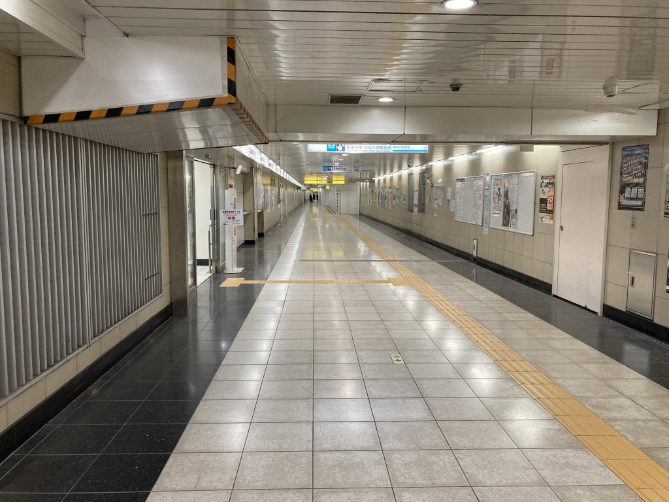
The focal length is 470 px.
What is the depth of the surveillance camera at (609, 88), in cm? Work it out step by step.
Edge pixels: (610, 77), (610, 97)
Real size ≈ 20.5 cm
Size in the image = 97 - 77 = 20 px
Depth = focal length · real size / size in the image = 470 · 20.5 / 20 = 481.8 cm
